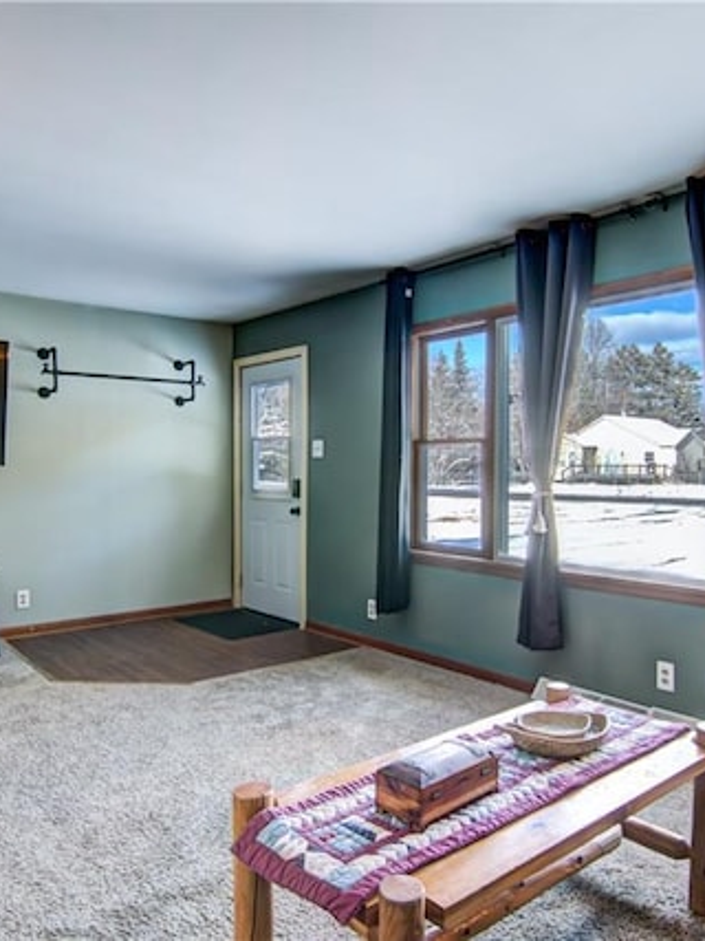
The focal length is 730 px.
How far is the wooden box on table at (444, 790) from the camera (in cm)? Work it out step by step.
Edge pixels: (378, 810), (493, 752)
Physical size ≈ 27.8 cm
Size in pixels = √((493 − 378)² + (810 − 752)²) = 129 px
Depth = focal length × physical size ÷ size in pixels = 730 × 27.8 ÷ 129 = 157.3 cm
